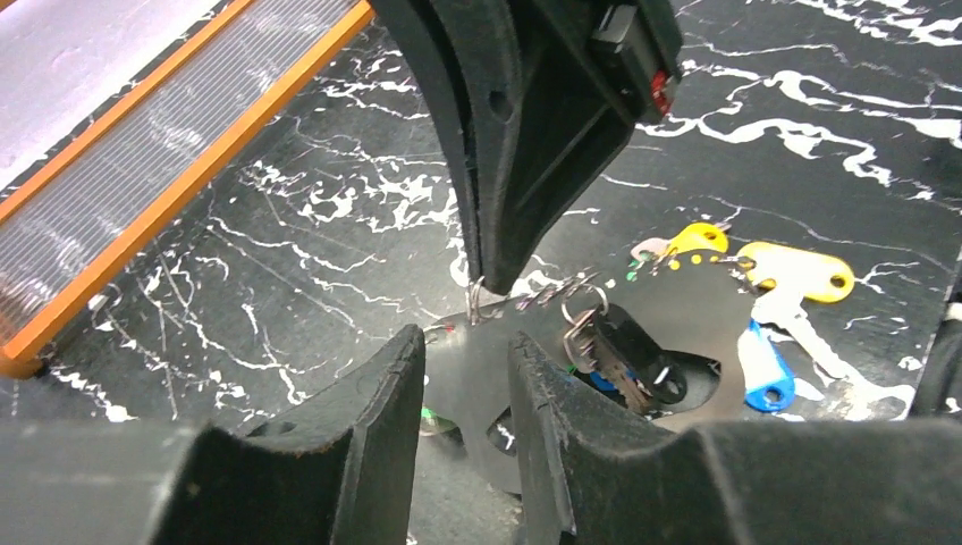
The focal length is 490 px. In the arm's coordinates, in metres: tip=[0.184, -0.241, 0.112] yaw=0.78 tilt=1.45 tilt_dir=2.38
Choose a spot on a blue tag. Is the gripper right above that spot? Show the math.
Blue tag: pixel (769, 379)
Spot straight below the gripper: (520, 425)
Error right in the image ~ 0.107 m
Error up in the image ~ 0.007 m
Image right, in the arm's axes = (cos(yaw), sin(yaw)) = (cos(0.78), sin(0.78)) = (0.711, 0.703)
Image up, in the arm's axes = (-sin(yaw), cos(yaw)) = (-0.703, 0.711)
Move = error right * image right + error up * image up = 0.107 * (0.711, 0.703) + 0.007 * (-0.703, 0.711) = (0.071, 0.080) m
Target = tip + move = (0.184, -0.241) + (0.071, 0.080) = (0.255, -0.161) m
Length of the move = sqrt(0.071**2 + 0.080**2) = 0.107 m
Lined up (within 0.02 m)? 0.107 >= 0.02, so no
